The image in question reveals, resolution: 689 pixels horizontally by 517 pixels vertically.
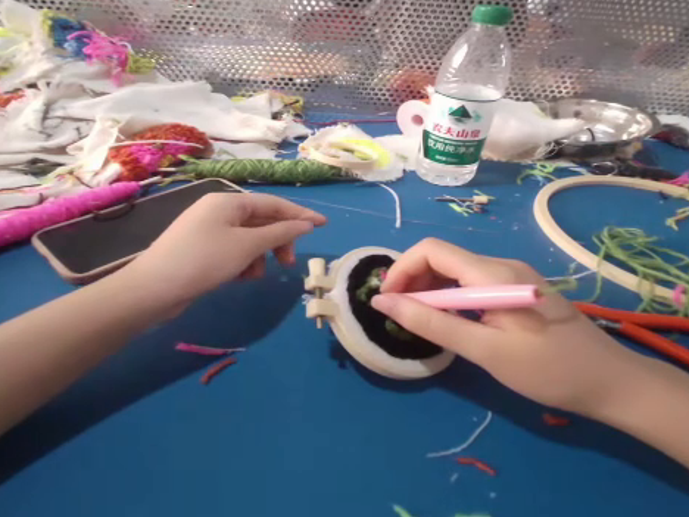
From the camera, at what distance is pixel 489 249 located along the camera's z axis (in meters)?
0.390

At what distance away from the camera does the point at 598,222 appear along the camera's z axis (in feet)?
1.419

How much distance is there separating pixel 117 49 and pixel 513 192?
513 mm

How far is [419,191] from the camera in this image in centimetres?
45.4

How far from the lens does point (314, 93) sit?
26.79 inches

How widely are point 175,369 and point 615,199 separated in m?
0.439

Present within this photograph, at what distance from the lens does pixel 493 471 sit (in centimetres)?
25.4

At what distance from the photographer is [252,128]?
0.490 m

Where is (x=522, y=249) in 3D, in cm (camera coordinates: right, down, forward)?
(14.3, -1.1, 39.2)

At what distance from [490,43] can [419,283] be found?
28.0 cm

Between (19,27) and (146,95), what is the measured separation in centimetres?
17.5

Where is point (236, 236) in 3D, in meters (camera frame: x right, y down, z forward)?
(-0.059, -0.016, 0.263)

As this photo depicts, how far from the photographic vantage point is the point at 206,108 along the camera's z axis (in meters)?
0.509

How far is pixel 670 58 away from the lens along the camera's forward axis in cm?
110.8

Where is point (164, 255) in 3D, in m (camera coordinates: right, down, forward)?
(-0.089, -0.002, 0.241)

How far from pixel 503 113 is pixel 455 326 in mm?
402

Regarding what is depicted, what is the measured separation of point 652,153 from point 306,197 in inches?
18.85

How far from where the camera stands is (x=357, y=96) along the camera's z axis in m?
0.667
